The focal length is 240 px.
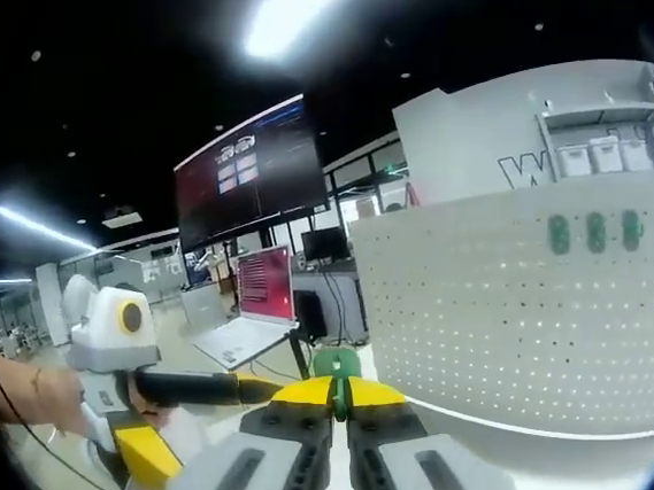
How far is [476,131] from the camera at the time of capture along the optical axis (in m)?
2.121

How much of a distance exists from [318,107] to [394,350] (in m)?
2.994

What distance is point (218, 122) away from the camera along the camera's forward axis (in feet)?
8.371

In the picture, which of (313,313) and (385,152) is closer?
(313,313)

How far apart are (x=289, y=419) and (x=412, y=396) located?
17.75 inches

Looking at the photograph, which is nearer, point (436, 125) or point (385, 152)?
point (436, 125)

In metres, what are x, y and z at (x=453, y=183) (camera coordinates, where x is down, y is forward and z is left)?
(-0.730, 2.440, -1.421)

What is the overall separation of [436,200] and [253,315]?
8.140 ft

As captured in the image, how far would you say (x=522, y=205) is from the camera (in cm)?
21.1

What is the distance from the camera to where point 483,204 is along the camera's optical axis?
0.828ft

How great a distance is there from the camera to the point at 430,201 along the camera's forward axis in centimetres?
267.2

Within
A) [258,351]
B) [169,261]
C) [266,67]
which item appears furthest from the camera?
[169,261]

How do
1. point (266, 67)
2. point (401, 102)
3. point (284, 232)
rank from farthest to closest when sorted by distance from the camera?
point (284, 232) → point (401, 102) → point (266, 67)

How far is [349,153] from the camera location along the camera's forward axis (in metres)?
4.344

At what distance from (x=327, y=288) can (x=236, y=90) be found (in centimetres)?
243.9

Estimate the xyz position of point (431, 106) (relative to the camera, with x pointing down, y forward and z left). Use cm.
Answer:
(-171.1, 239.9, -123.1)

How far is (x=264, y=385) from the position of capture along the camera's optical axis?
18.4cm

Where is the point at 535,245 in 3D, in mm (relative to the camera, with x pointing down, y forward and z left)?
(-6, 204, -238)

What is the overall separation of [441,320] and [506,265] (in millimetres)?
135

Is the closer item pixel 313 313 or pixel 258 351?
pixel 258 351

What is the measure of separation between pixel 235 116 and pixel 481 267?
3.082m

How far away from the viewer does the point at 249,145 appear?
67.1 cm

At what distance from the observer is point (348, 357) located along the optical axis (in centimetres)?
12.4
